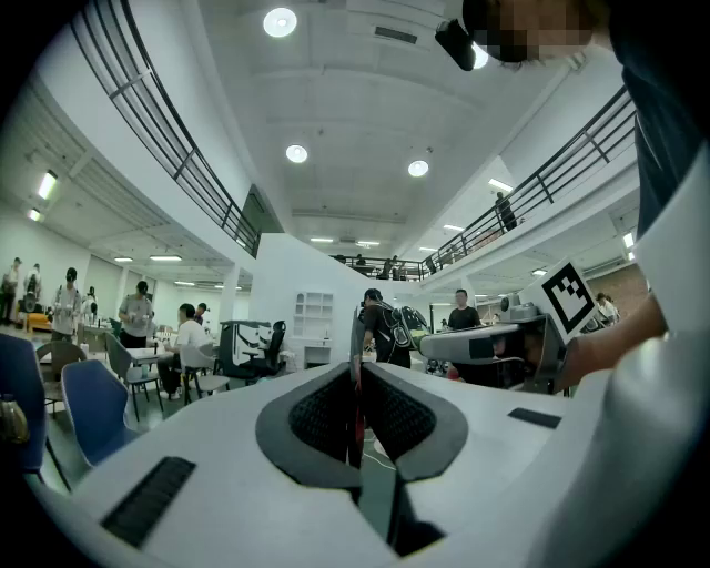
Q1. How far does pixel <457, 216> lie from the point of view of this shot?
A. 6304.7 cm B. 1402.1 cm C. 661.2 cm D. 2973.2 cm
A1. C

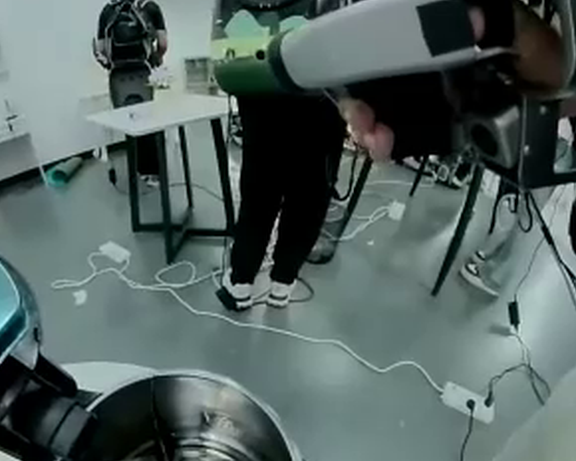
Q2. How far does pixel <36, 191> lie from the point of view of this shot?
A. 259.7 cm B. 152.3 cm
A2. A

